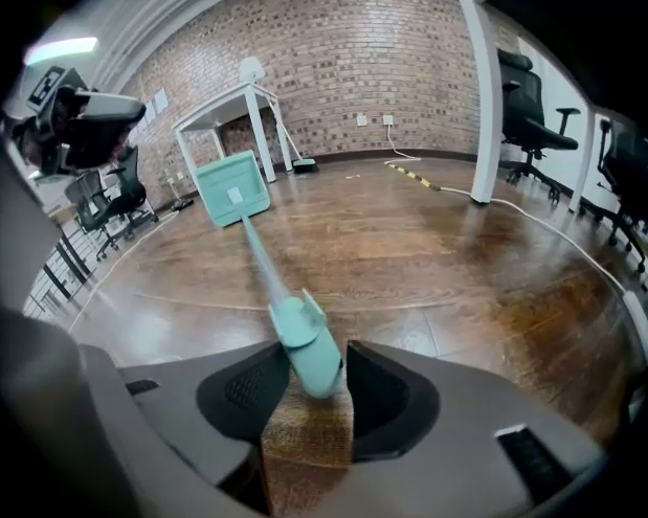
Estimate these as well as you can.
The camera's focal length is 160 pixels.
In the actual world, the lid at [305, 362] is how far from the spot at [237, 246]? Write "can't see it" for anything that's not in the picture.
can't see it
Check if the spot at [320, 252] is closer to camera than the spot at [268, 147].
Yep.
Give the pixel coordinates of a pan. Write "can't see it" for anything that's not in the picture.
[231, 187]
